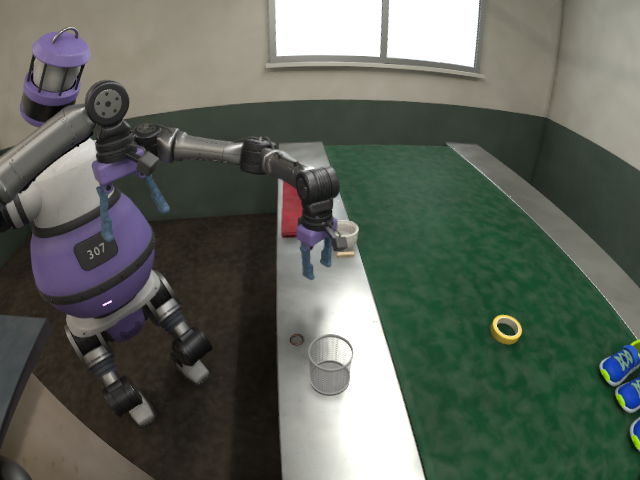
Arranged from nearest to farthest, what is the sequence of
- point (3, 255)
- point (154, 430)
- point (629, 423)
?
point (629, 423), point (154, 430), point (3, 255)

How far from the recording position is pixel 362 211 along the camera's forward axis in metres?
1.182

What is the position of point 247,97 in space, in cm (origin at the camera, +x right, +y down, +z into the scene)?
(-50.2, -98.7, 212.3)

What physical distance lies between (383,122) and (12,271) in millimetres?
3309

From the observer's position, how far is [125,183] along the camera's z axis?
7.729 feet

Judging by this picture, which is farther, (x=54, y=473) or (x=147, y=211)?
(x=147, y=211)

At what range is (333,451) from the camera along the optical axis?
0.501m

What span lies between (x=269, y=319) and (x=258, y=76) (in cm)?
157.5

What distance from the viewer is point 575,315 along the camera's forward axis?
73.2cm

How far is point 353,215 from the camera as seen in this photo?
3.800ft

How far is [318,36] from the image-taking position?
1.920 m

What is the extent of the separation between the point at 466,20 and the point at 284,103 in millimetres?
1487

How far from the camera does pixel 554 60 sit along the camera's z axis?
6.723 feet

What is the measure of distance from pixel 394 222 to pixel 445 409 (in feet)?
2.244

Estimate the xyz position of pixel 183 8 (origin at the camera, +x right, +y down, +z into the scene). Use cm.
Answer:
(-90.1, -152.8, 169.4)

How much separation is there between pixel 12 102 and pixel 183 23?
1687mm

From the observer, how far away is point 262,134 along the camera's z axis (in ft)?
7.508

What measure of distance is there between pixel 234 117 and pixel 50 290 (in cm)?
181.7

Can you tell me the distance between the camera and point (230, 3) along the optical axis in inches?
68.01

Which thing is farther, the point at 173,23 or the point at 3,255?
the point at 3,255

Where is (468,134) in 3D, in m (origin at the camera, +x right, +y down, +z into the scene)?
(1.204, -0.855, 2.420)

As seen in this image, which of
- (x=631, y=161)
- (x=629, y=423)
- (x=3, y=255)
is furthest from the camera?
(x=3, y=255)

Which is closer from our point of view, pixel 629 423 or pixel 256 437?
pixel 629 423
